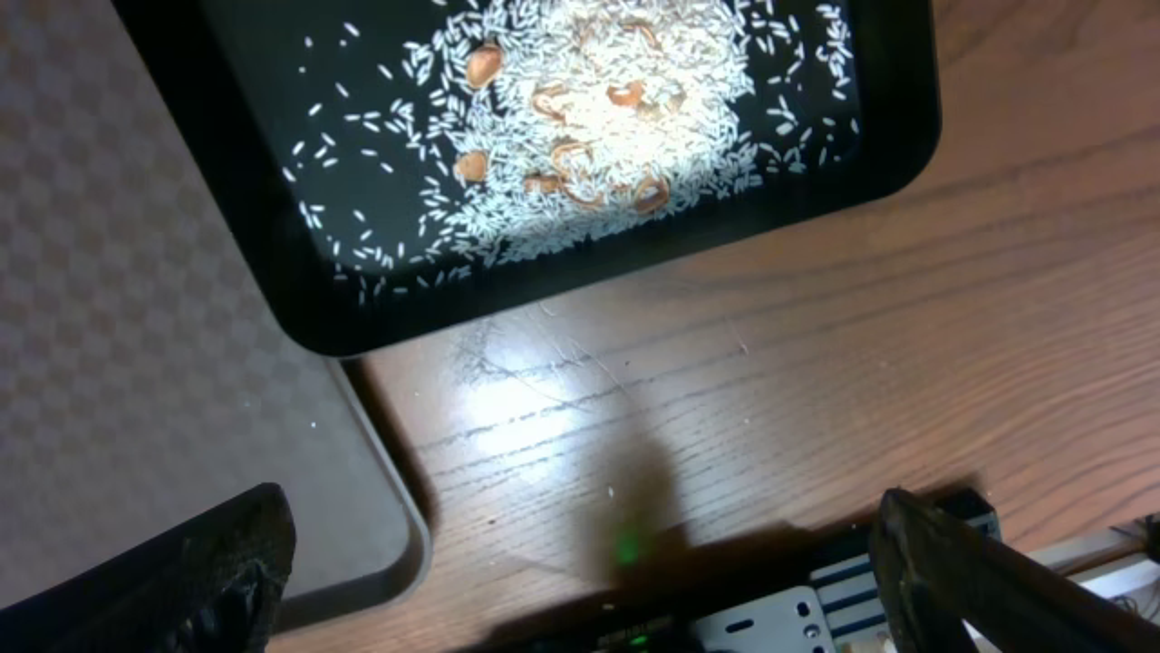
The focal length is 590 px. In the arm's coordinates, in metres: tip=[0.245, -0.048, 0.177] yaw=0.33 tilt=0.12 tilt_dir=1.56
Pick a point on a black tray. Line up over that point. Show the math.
Black tray: pixel (339, 327)
Where the gripper would land: (561, 285)
Offset right in the picture ≈ -0.100 m
Offset up in the picture ≈ -0.022 m
Picture right, in the arm's axes = (cos(yaw), sin(yaw)) = (cos(0.33), sin(0.33)) = (0.946, 0.324)
Picture up, in the arm's axes = (-sin(yaw), cos(yaw)) = (-0.324, 0.946)
Move = offset right × picture right + offset up × picture up = -0.100 × (0.946, 0.324) + (-0.022) × (-0.324, 0.946) = (-0.087, -0.053) m
New position = tip + move = (0.245, -0.048) + (-0.087, -0.053) = (0.158, -0.101) m
Distance to move = √((-0.087)² + (-0.053)²) = 0.102 m
Lined up before moving (within 0.02 m)? 0.102 ≥ 0.02, so no
